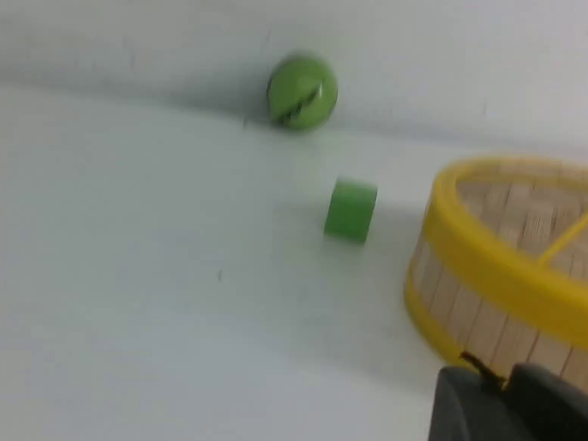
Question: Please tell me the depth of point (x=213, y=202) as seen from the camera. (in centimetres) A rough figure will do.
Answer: 58 centimetres

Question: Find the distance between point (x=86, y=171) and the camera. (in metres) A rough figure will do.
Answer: 0.59 metres

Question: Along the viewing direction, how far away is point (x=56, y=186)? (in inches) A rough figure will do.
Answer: 22 inches

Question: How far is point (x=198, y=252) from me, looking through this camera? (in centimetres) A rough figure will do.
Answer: 50 centimetres

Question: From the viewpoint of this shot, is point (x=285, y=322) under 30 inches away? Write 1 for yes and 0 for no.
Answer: 1

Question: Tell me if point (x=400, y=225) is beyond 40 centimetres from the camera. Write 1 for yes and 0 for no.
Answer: 1

